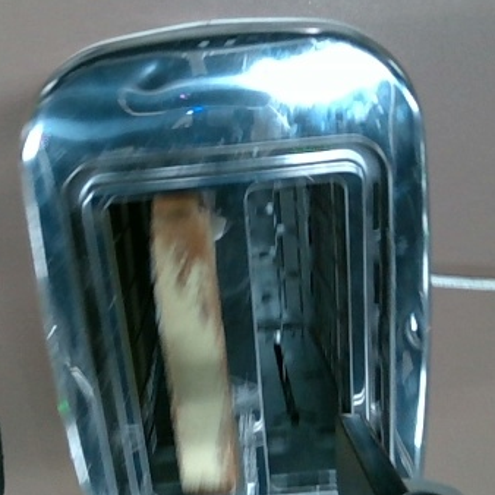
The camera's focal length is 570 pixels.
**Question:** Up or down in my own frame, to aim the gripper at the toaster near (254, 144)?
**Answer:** up

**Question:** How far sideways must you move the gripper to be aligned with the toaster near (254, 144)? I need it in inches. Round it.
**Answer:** 1 in right

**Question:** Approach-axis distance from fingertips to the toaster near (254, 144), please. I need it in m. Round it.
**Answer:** 0.04 m

